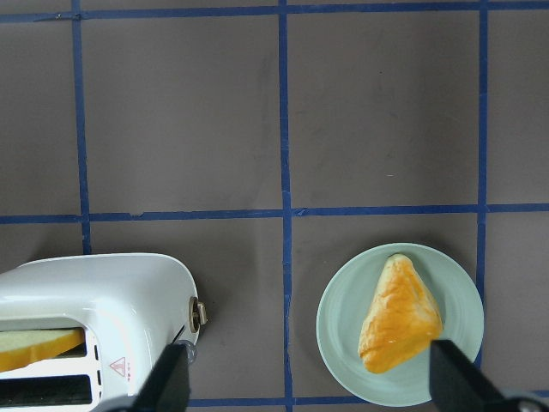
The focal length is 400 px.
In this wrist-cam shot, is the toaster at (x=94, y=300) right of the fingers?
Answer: No
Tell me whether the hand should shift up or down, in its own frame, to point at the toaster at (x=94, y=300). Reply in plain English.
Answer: Go down.
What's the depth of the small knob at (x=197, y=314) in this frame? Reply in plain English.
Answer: Roughly 447 mm from the viewpoint.
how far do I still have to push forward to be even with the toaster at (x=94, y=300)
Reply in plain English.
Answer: That'd be 169 mm.
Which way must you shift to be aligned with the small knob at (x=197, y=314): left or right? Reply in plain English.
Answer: Hmm, left.
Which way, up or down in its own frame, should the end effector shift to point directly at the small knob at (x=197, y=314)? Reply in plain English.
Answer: Move the gripper down.
